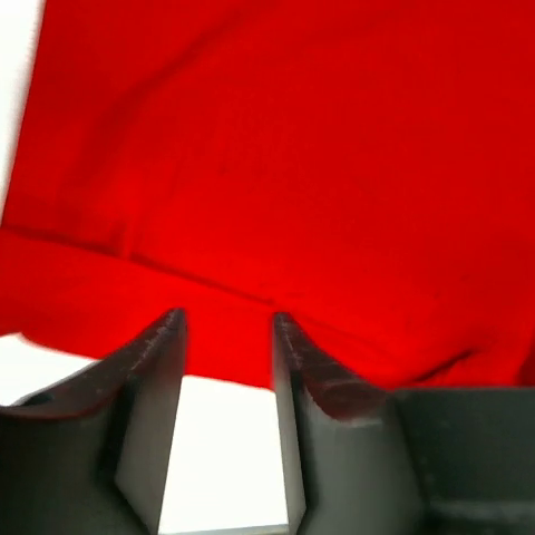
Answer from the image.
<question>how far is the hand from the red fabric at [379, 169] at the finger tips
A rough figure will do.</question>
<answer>21 centimetres</answer>
